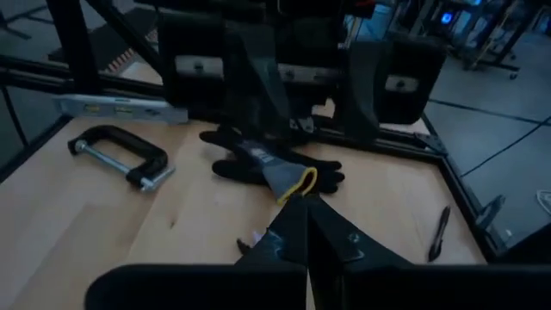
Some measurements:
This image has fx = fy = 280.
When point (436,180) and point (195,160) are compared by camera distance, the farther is point (436,180).
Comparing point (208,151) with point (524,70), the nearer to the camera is point (208,151).
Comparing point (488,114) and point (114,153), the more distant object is point (488,114).
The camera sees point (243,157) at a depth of 465 mm.
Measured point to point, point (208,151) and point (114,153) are 150 mm apart.
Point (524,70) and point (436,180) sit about 4475 mm from each other.
